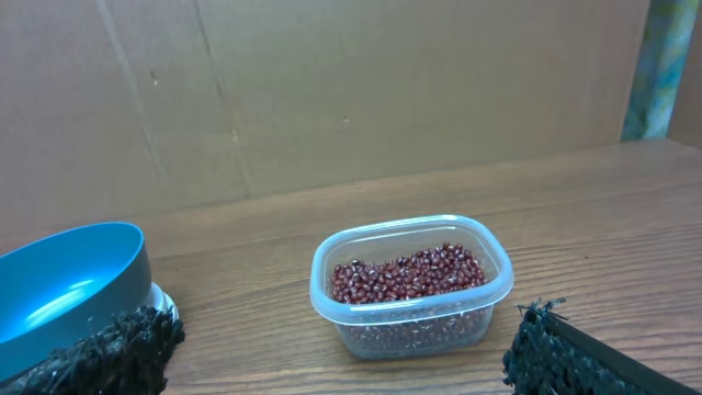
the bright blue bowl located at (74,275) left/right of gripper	Left
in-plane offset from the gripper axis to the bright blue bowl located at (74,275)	Left 29.3 cm, then down 16.2 cm
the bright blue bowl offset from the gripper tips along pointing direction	23.2 cm
